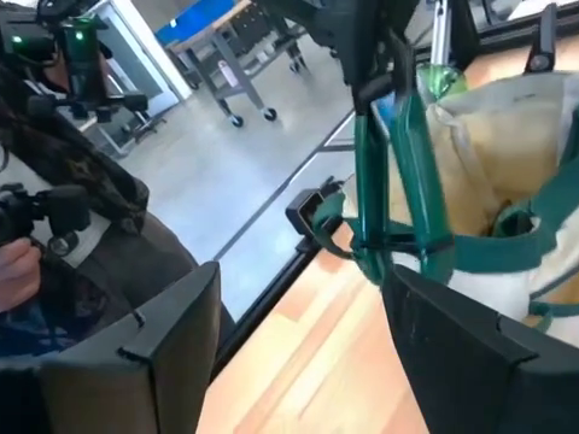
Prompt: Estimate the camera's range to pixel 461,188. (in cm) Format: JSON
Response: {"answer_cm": 33.3}

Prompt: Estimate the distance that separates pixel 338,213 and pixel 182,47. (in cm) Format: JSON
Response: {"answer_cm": 377.3}

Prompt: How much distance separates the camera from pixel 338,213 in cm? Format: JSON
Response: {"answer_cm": 26.3}

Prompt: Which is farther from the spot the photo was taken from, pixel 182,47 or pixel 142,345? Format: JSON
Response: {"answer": "pixel 182,47"}

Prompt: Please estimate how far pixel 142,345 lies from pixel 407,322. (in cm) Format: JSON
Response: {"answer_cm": 6.1}

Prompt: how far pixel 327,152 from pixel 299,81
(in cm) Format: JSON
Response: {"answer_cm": 187.1}

